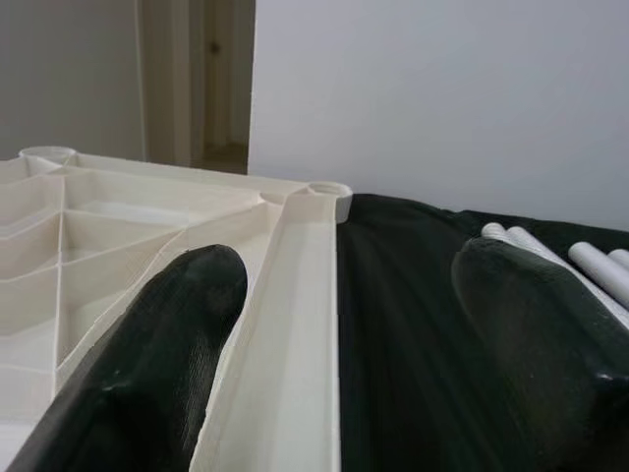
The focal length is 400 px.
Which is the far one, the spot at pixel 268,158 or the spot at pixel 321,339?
As for the spot at pixel 268,158 and the spot at pixel 321,339, the farther away is the spot at pixel 268,158.
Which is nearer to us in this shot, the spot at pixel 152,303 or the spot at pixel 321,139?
When the spot at pixel 152,303 and the spot at pixel 321,139 are compared by distance to the camera, the closer is the spot at pixel 152,303.
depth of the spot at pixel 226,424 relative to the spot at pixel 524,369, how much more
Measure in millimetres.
The additional distance from the camera to the spot at pixel 226,424, beyond the spot at pixel 524,369, is 90 millimetres.
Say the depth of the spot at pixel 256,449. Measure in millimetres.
The camera's distance to the spot at pixel 256,449 comes out to 155 millimetres.
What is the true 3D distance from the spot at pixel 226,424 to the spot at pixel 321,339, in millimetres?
Going straight from the spot at pixel 226,424 to the spot at pixel 321,339 covers 74 millimetres.
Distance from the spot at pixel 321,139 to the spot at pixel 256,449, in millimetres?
Measured in 3D, the distance from the spot at pixel 256,449 to the spot at pixel 321,139 is 441 millimetres.
